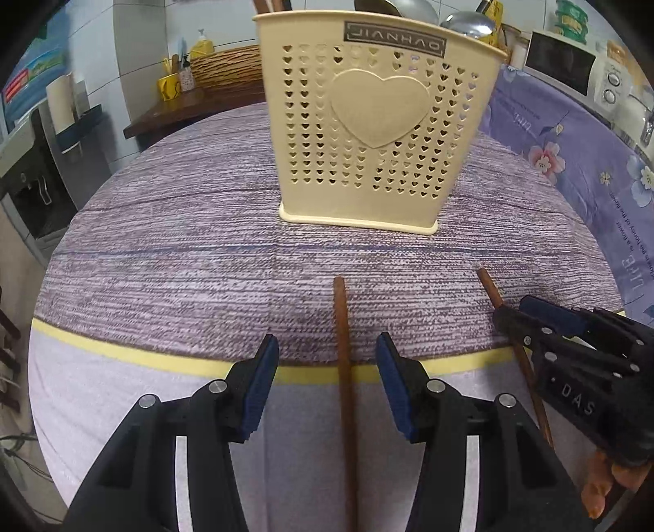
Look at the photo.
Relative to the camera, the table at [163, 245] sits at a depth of 0.18 meters.
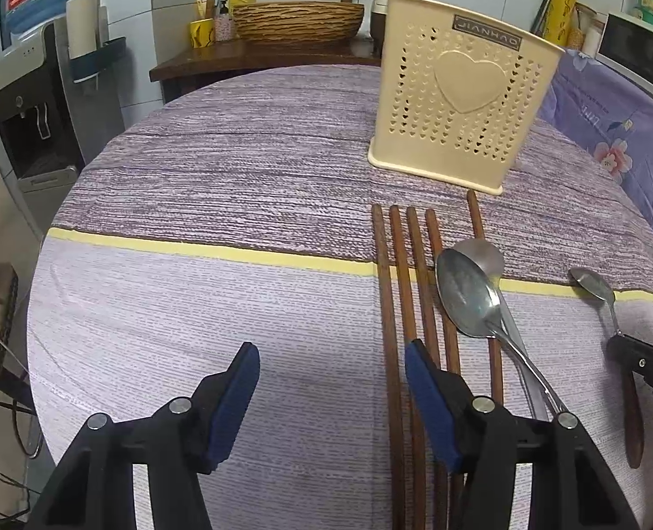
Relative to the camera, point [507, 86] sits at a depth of 0.17 meters.
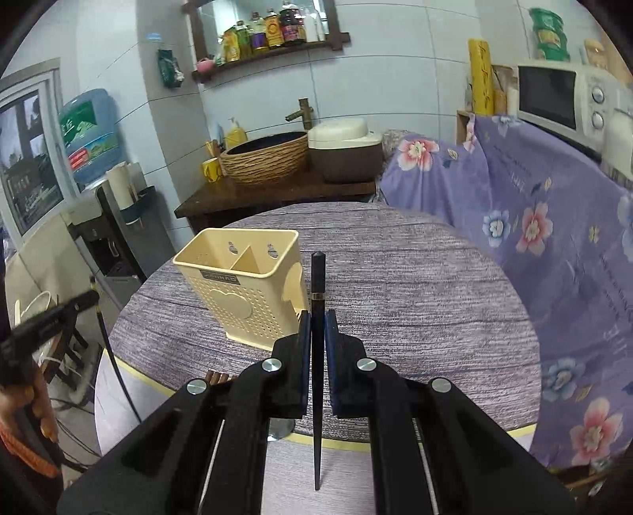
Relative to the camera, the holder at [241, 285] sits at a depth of 0.23 meters.
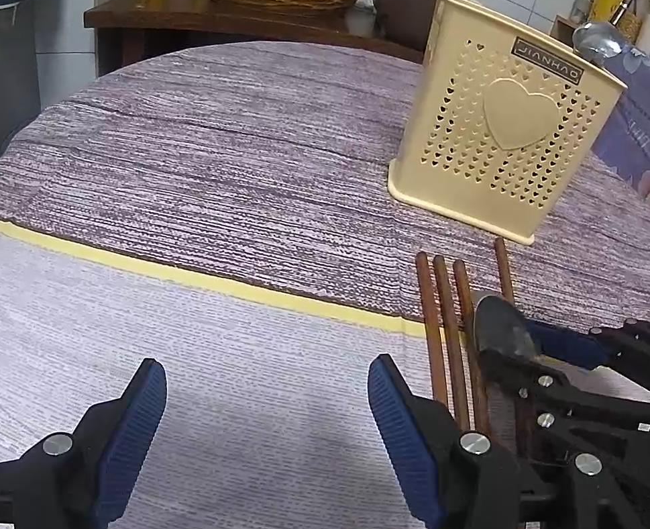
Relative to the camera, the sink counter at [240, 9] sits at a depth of 0.72 meters.
